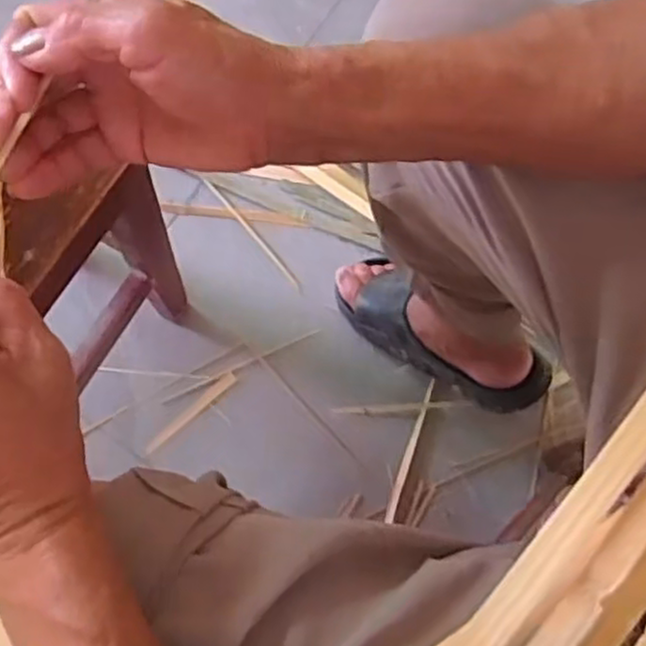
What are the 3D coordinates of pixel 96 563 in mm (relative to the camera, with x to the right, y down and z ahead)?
(-92, 95, 279)

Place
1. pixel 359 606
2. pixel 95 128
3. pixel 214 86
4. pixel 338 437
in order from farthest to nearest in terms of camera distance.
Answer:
pixel 338 437, pixel 359 606, pixel 95 128, pixel 214 86

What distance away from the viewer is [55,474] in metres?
0.279

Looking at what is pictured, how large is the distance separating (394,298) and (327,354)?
10.6 cm

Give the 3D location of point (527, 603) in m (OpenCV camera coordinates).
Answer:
(0.082, 0.118, 0.330)

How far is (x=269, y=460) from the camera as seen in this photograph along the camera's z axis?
78.6cm

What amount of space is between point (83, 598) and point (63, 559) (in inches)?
0.64

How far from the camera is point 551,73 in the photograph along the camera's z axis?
1.027 feet

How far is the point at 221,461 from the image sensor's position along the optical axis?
77.5 centimetres

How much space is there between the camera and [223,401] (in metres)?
0.793

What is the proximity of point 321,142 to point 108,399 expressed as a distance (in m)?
0.549

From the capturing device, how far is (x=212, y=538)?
0.353 meters

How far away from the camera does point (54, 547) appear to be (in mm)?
275

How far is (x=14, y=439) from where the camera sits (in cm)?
26.7

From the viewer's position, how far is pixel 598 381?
414mm

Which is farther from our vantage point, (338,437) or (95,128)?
(338,437)

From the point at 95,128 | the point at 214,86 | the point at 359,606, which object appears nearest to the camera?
the point at 214,86

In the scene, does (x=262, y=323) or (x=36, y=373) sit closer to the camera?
(x=36, y=373)

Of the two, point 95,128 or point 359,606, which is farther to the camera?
point 359,606

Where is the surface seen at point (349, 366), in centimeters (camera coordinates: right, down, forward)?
(2.1, 4.6, 81.8)

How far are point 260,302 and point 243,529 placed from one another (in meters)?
0.483

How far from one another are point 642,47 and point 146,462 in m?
0.610

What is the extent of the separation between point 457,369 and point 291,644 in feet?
1.475
